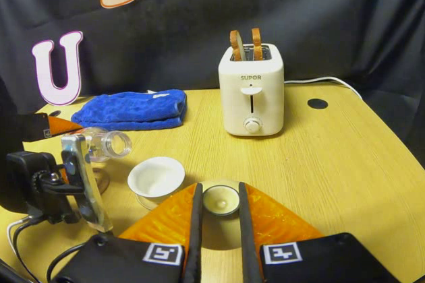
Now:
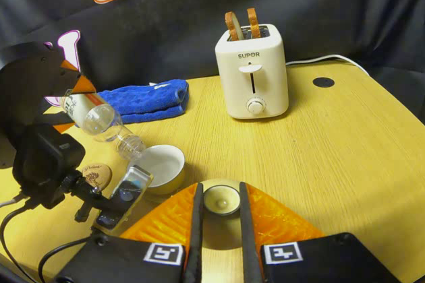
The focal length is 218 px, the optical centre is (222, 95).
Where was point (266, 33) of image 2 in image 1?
[267, 53]
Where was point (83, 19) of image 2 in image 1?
[88, 21]
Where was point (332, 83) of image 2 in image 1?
[325, 105]
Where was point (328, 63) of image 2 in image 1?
[323, 84]
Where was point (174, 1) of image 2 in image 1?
[180, 12]
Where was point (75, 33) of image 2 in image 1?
[78, 34]
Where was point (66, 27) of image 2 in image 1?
[69, 27]
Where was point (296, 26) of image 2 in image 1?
[297, 47]
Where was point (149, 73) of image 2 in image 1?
[148, 80]
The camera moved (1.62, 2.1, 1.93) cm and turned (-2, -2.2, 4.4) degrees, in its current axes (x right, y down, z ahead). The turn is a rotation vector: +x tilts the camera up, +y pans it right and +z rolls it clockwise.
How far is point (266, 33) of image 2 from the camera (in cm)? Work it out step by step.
Match in image 1: (267, 53)
Lens distortion: too large to triangulate
Estimated depth ≈ 45.2 cm
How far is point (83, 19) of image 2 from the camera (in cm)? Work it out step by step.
Match in image 1: (88, 21)
Lens distortion: too large to triangulate
Estimated depth ≈ 58.5 cm
